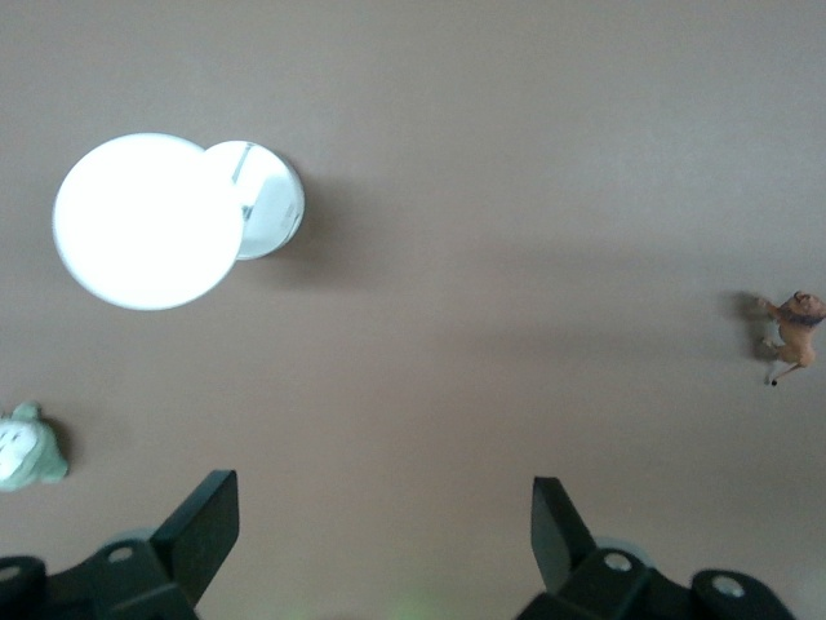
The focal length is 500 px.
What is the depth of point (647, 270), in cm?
57.4
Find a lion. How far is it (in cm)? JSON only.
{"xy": [798, 317], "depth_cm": 53.0}
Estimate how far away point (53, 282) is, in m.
0.56
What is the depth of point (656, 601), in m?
0.10
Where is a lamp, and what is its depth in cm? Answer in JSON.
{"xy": [159, 213], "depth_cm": 33.0}
